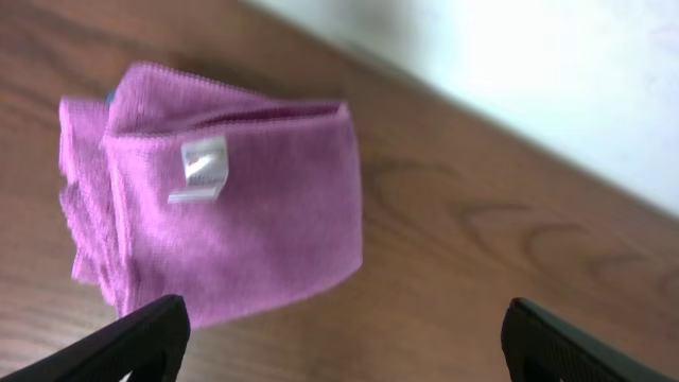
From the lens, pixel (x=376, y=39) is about 34.2 cm away.
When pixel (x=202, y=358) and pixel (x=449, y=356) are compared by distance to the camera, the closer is pixel (x=202, y=358).
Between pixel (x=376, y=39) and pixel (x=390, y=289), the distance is 24.3 cm.
